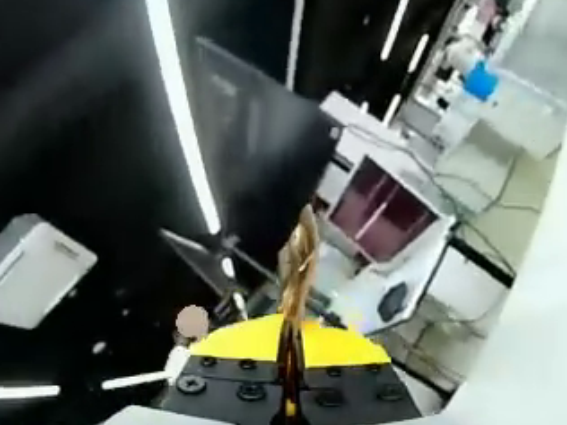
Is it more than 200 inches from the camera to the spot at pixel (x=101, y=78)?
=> No.
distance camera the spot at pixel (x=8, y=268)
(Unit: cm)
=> 191.5 centimeters.
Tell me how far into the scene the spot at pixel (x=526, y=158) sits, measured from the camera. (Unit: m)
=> 3.118 meters.
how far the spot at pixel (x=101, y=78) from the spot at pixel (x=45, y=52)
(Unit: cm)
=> 46.0 centimeters.
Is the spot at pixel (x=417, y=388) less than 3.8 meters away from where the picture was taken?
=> Yes.
